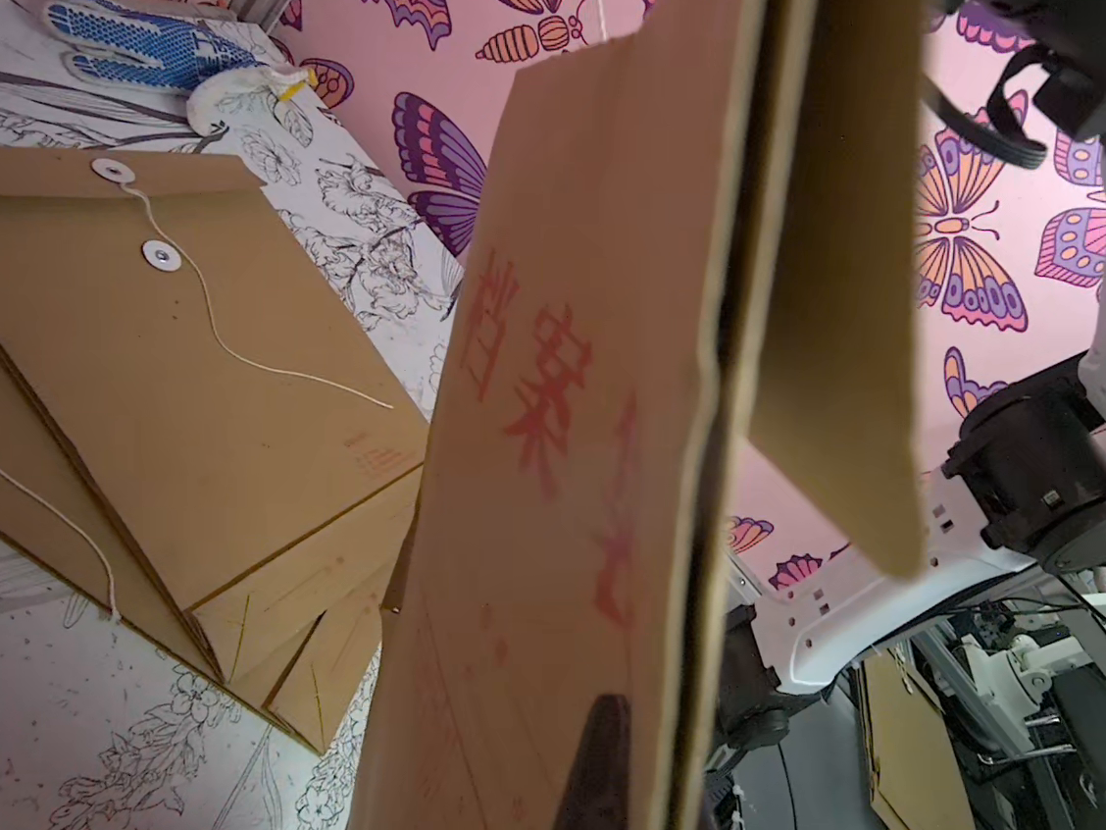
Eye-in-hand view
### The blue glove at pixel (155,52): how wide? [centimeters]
6.3 centimeters

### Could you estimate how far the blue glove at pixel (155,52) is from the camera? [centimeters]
55.9 centimeters

